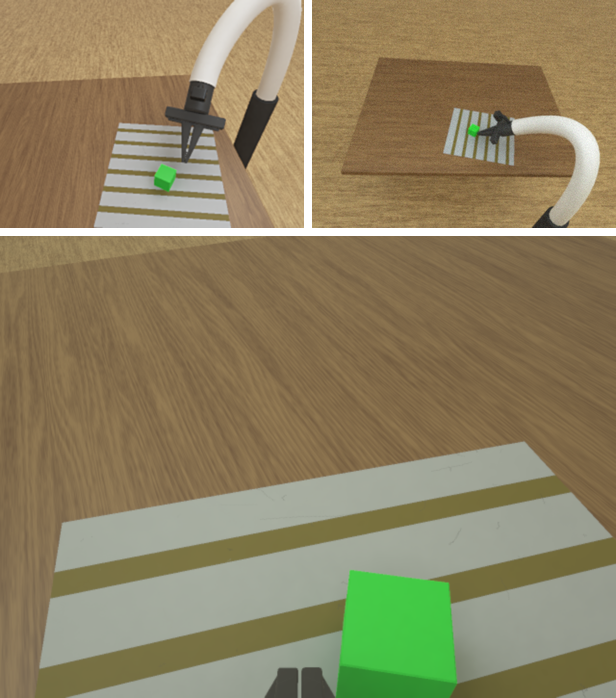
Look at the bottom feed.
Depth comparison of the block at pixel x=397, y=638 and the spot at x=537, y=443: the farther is the spot at x=537, y=443.
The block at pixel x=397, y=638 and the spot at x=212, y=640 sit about 8.8 cm from each other.
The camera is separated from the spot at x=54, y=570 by 23.9 cm.
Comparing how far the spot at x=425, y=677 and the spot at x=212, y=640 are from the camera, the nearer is the spot at x=425, y=677.
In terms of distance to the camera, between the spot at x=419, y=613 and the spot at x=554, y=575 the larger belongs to the spot at x=554, y=575.
